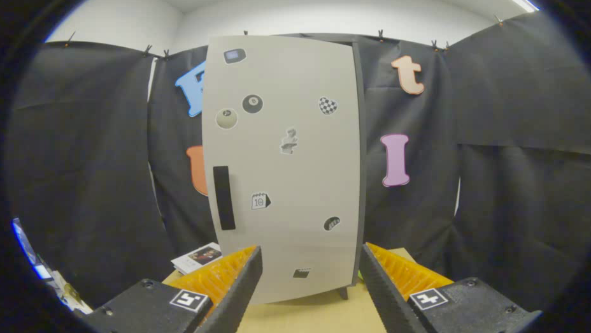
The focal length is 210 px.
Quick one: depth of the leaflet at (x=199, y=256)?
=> about 0.751 metres
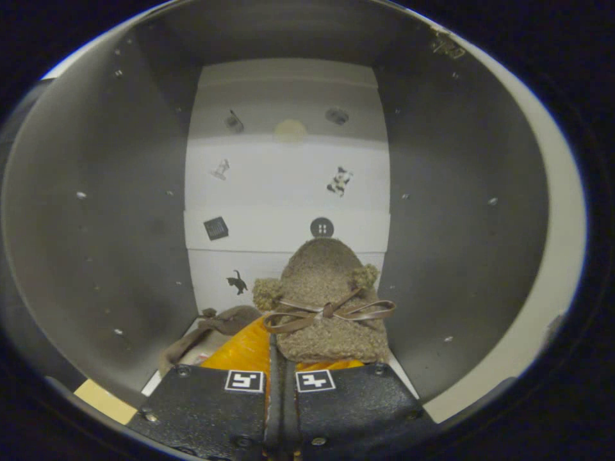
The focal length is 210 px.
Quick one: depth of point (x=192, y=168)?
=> about 0.297 metres
